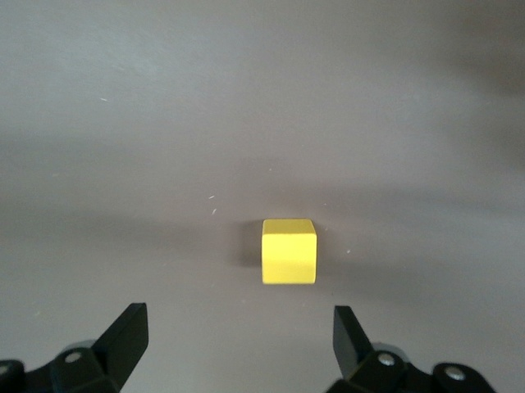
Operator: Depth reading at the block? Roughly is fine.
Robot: 288 mm
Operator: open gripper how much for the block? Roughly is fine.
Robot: 50 mm
